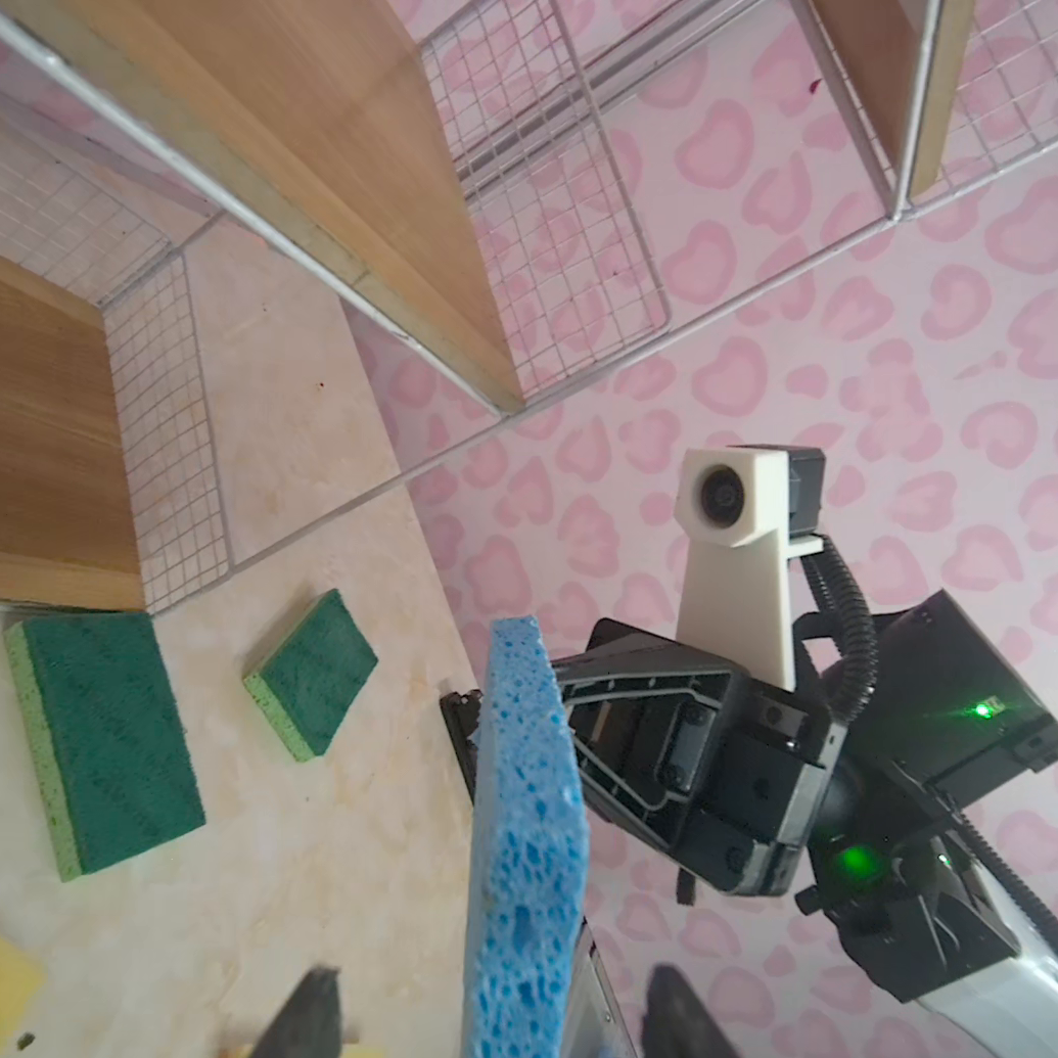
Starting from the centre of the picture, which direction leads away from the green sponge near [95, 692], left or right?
Right
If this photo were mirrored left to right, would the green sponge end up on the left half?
No
